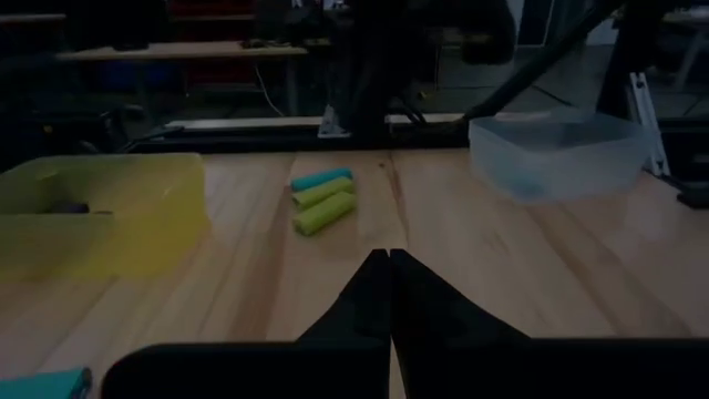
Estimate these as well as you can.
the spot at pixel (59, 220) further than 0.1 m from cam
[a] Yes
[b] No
[a] Yes
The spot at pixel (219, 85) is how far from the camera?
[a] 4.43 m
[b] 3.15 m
[b] 3.15 m
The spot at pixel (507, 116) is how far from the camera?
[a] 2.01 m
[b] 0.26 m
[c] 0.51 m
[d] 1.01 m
[c] 0.51 m
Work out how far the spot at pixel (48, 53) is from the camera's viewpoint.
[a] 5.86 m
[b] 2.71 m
[b] 2.71 m
